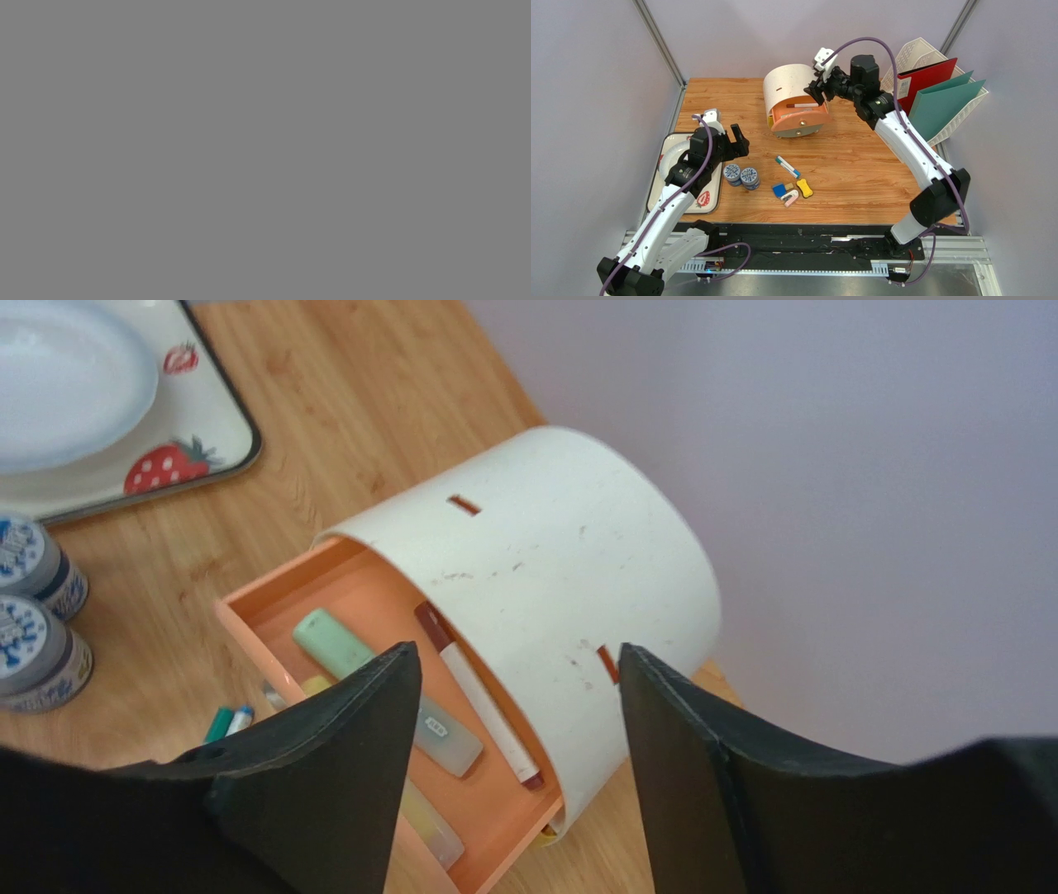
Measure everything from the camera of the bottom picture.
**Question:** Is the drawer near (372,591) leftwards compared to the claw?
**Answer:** yes

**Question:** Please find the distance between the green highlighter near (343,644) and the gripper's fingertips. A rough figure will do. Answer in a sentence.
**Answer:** The green highlighter near (343,644) is located 159 millimeters from the end effector's fingertips.

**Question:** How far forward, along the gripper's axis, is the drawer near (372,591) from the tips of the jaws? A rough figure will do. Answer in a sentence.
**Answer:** The remaining forward travel before the fingers are even with the drawer near (372,591) is 118 millimeters.

